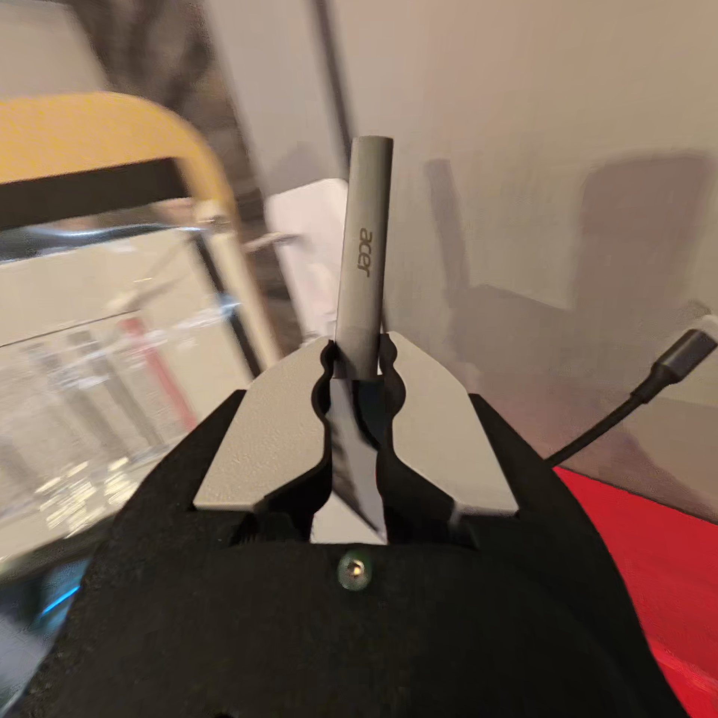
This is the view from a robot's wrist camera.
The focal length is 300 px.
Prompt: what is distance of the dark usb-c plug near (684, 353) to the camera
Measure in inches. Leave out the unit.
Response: 5.8

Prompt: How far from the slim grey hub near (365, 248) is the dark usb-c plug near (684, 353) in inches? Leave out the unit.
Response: 6.5

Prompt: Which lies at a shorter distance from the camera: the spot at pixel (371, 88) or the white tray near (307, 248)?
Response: spot at pixel (371, 88)

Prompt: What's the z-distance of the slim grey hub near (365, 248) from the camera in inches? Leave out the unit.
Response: 5.2

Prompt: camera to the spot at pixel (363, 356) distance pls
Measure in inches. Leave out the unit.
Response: 5.3

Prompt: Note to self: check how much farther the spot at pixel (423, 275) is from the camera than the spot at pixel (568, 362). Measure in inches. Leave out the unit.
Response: 2.2

